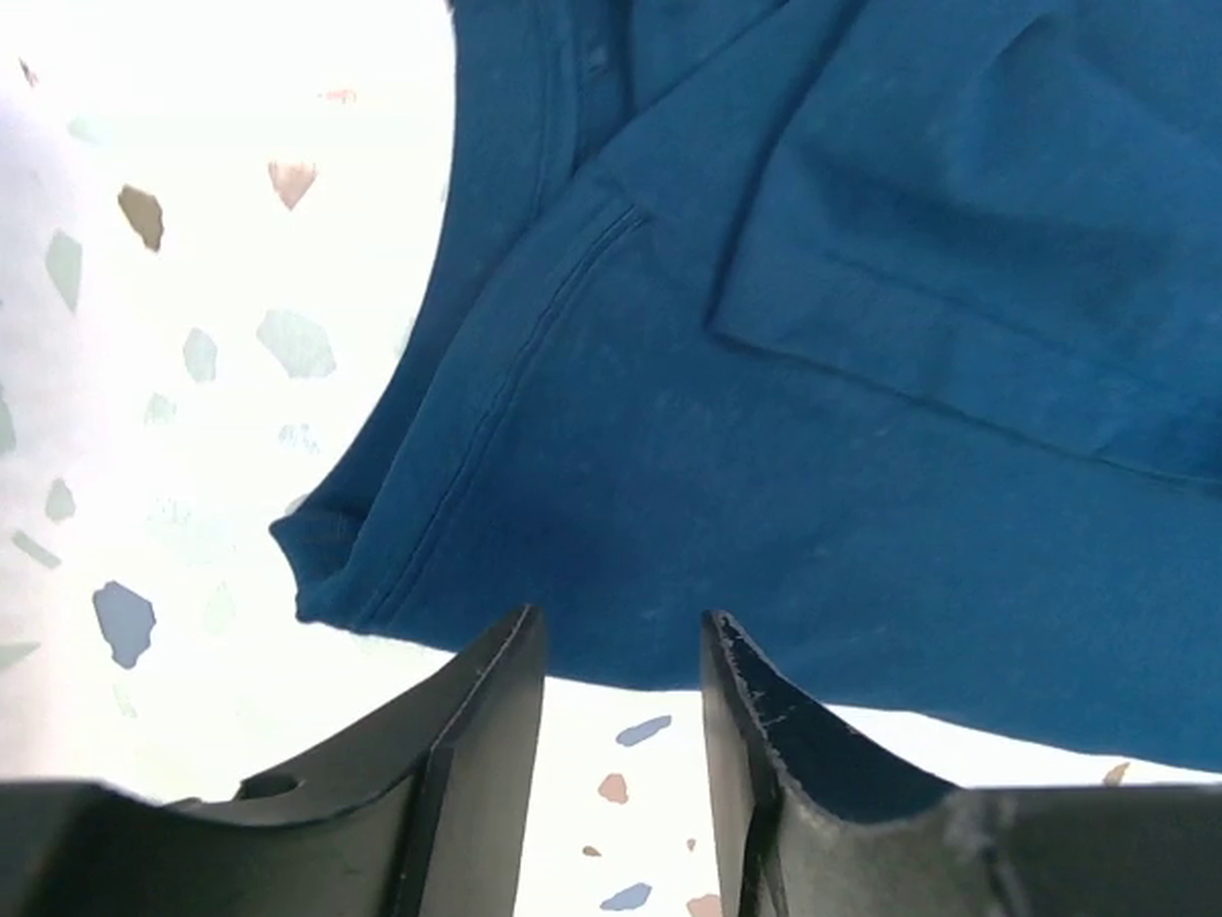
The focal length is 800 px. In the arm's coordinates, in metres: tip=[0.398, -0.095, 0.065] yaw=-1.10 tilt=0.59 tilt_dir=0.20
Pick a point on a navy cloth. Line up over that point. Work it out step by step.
Navy cloth: pixel (865, 326)
Spot straight below the gripper: (594, 546)
Error right in the picture ≈ 0.064 m
Error up in the picture ≈ 0.051 m
Picture right, in the arm's axes = (cos(yaw), sin(yaw)) = (cos(-1.10), sin(-1.10)) = (0.454, -0.891)
Picture up, in the arm's axes = (-sin(yaw), cos(yaw)) = (0.891, 0.454)
Move = error right * picture right + error up * picture up = 0.064 * (0.454, -0.891) + 0.051 * (0.891, 0.454) = (0.074, -0.034) m
New position = tip + move = (0.398, -0.095) + (0.074, -0.034) = (0.472, -0.129) m
Distance to move = sqrt(0.074^2 + (-0.034)^2) = 0.081 m
Already lined up (within 0.02 m)? 0.081 >= 0.02, so no
